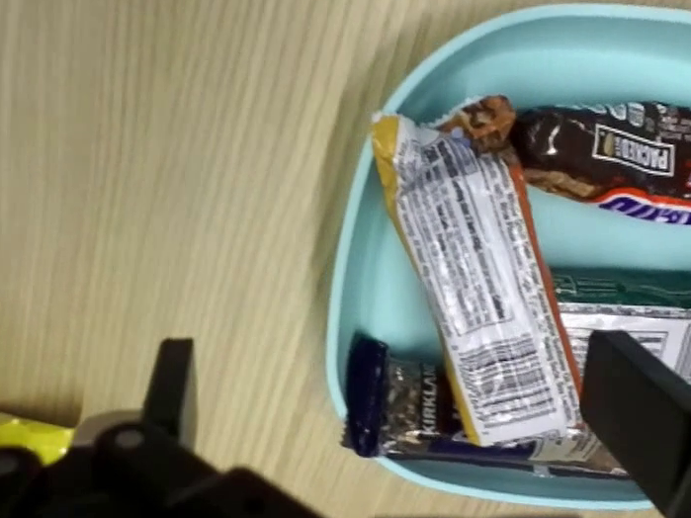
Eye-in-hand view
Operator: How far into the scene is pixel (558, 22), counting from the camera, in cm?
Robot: 25.1 centimeters.
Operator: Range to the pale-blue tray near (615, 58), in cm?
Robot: 26.6 centimeters.
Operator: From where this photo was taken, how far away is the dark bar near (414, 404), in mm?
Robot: 275 millimeters.
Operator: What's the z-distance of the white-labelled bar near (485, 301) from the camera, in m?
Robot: 0.245 meters.
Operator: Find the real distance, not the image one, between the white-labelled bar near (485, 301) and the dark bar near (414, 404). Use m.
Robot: 0.054 meters.
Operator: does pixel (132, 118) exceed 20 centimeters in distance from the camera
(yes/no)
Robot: Yes.
